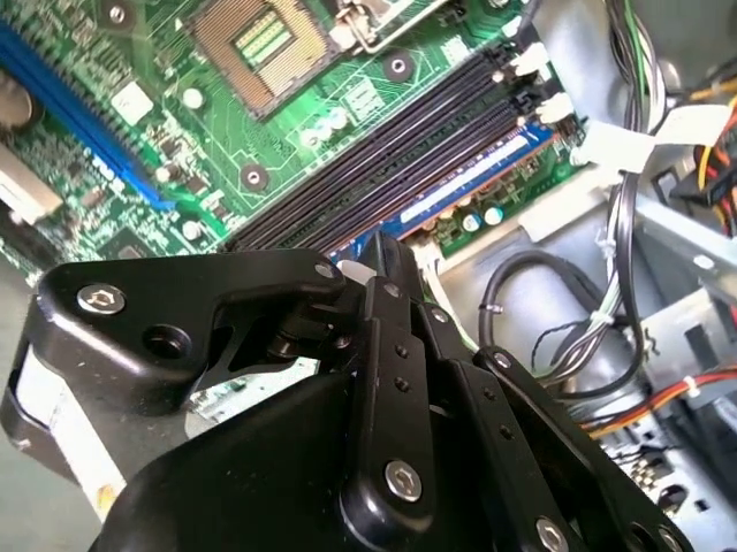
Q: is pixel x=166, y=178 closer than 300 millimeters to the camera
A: yes
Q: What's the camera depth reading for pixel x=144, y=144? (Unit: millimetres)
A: approx. 189 millimeters
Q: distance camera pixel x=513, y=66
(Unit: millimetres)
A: approx. 166 millimeters
